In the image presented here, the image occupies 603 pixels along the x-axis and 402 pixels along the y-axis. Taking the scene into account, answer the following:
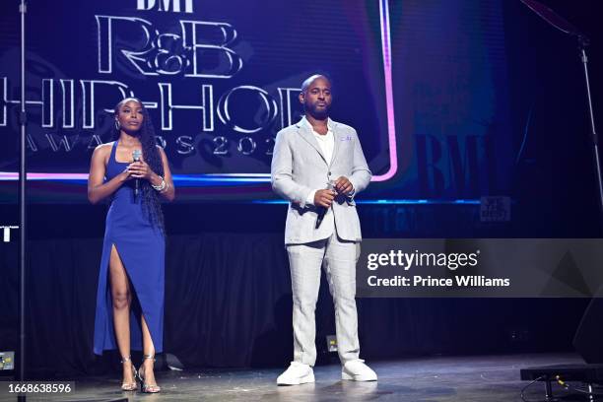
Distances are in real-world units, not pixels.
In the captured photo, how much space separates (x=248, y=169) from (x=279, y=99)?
0.60m

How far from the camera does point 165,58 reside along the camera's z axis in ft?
17.3

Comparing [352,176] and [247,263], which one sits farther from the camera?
[247,263]

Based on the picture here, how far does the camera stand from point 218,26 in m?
5.40

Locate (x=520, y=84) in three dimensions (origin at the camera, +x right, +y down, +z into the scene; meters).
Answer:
(1.77, -0.94, 6.05)

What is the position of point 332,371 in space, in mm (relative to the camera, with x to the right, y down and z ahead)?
(191, 1053, 4617)

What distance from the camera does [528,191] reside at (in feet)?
19.6

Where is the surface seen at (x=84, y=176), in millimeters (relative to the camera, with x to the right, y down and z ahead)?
(-1436, -160, 4953)

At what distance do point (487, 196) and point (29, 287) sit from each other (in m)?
3.41

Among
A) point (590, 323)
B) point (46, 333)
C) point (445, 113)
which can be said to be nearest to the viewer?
point (590, 323)

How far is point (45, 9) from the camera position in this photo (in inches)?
199

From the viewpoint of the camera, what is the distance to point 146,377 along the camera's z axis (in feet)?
12.6

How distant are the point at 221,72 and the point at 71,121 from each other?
109 centimetres

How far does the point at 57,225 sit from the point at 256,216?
54.4 inches

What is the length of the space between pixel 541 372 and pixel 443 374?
1.08m

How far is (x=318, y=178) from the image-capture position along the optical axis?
13.3ft

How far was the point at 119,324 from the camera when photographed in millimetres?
3939

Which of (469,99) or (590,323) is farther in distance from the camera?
(469,99)

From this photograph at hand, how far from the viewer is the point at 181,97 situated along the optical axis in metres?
5.25

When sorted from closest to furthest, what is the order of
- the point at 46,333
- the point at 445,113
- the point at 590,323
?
the point at 590,323, the point at 46,333, the point at 445,113

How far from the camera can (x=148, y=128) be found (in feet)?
13.4

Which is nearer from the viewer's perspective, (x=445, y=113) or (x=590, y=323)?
(x=590, y=323)

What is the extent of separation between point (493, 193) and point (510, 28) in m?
1.38
